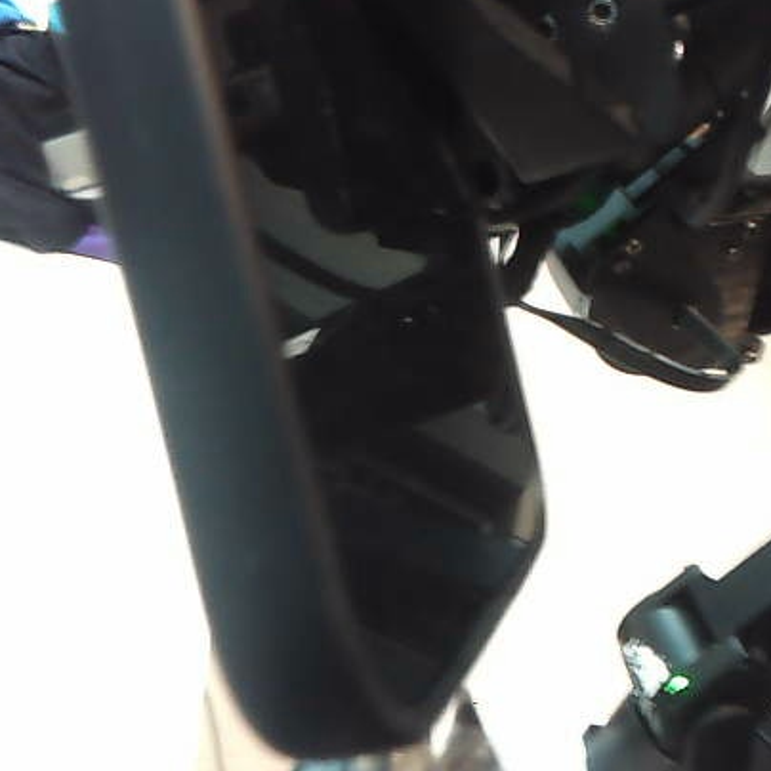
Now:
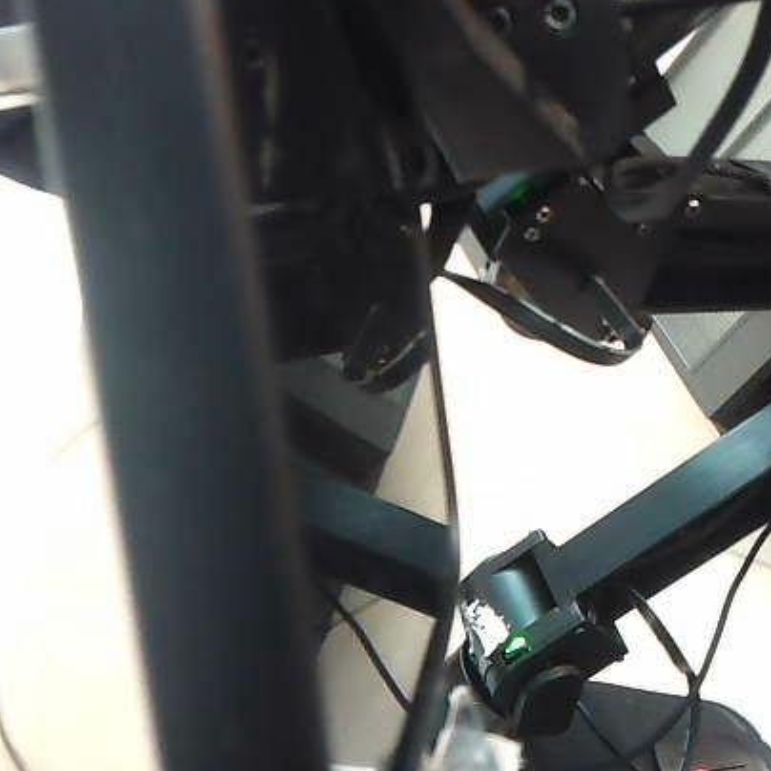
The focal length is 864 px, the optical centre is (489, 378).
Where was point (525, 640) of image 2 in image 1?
[687, 679]
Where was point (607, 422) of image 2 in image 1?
out of view
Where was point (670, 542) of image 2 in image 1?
out of view
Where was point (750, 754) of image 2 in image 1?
out of view
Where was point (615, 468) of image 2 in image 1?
out of view
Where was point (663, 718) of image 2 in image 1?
out of view
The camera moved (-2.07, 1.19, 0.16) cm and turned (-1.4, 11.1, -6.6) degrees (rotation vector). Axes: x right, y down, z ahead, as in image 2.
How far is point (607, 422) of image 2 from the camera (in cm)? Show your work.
Match in image 1: out of view, so can't triangulate
Depth by eye ≈ 308.0 cm
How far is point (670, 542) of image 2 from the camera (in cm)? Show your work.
Match in image 1: out of view, so can't triangulate
Depth by eye ≈ 46.0 cm
